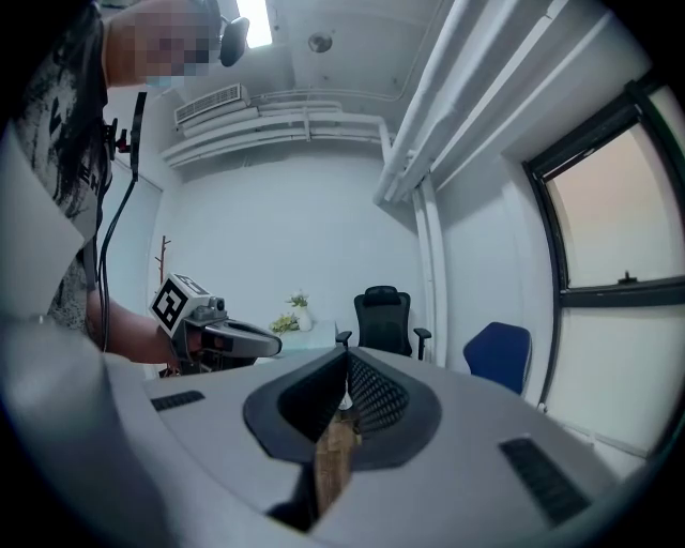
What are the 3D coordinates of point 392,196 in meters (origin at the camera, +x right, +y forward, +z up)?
(0.511, 1.657, 0.820)

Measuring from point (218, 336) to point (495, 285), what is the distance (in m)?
1.320

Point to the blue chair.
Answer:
(498, 356)

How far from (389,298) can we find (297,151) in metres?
2.115

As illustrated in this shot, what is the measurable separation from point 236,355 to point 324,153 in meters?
2.295

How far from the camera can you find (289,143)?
179.6cm

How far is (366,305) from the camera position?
150.3 cm

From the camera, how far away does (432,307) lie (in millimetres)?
1264

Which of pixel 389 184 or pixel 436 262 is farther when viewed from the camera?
pixel 389 184

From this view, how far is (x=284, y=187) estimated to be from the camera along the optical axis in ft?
5.634

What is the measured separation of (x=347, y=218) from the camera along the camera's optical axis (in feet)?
5.638

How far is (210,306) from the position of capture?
0.215 meters

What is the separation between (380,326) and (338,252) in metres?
0.850

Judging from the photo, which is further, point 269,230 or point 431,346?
point 269,230

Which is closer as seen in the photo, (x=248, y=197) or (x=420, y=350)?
(x=420, y=350)

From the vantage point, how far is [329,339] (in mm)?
1048

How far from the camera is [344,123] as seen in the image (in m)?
1.483

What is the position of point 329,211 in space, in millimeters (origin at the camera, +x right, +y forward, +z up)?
(-185, 1715, 653)
